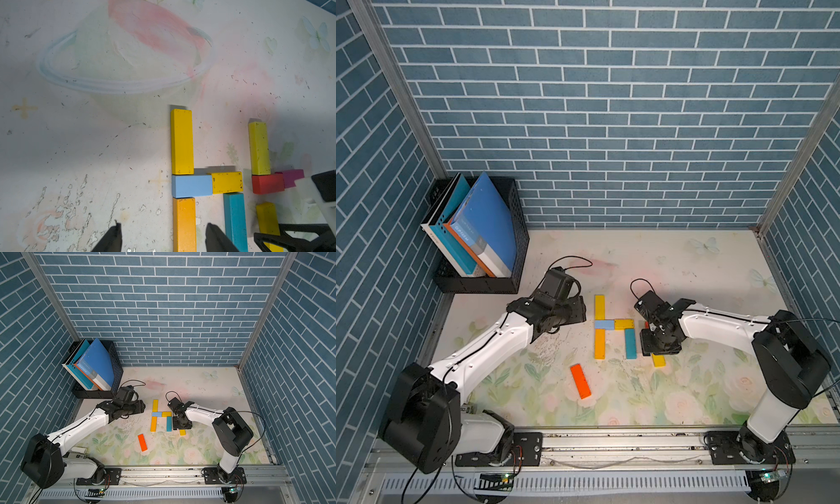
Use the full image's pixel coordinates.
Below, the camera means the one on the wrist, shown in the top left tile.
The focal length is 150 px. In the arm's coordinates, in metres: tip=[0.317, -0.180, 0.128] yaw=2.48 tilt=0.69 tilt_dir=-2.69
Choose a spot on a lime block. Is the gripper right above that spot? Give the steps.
Lime block: pixel (258, 148)
Spot straight below the gripper: (134, 193)
Gap right in the picture ≈ 0.210 m
Gap up in the picture ≈ 0.061 m
Picture right, in the arm's axes = (cos(yaw), sin(yaw)) = (cos(2.48), sin(2.48)) = (-0.789, 0.614)
Picture up, in the arm's axes = (-sin(yaw), cos(yaw)) = (-0.614, -0.789)
Move = gap right × picture right + gap up × picture up = 0.210 × (-0.789, 0.614) + 0.061 × (-0.614, -0.789) = (-0.203, 0.081) m
New position = tip + move = (0.317, -0.180) + (-0.203, 0.081) = (0.114, -0.099) m
Length of the move = √((-0.203)² + 0.081²) = 0.219 m
Lined up (within 0.02 m)? 0.219 ≥ 0.02, so no
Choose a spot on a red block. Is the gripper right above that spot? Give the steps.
Red block: pixel (267, 183)
Spot straight below the gripper: (134, 193)
Gap right in the picture ≈ 0.224 m
Gap up in the picture ≈ 0.005 m
Picture right, in the arm's axes = (cos(yaw), sin(yaw)) = (cos(2.48), sin(2.48)) = (-0.789, 0.614)
Picture up, in the arm's axes = (-sin(yaw), cos(yaw)) = (-0.614, -0.789)
Move = gap right × picture right + gap up × picture up = 0.224 × (-0.789, 0.614) + 0.005 × (-0.614, -0.789) = (-0.180, 0.134) m
New position = tip + move = (0.317, -0.180) + (-0.180, 0.134) = (0.137, -0.046) m
Length of the move = √((-0.180)² + 0.134²) = 0.224 m
Lined up (within 0.02 m)? 0.224 ≥ 0.02, so no
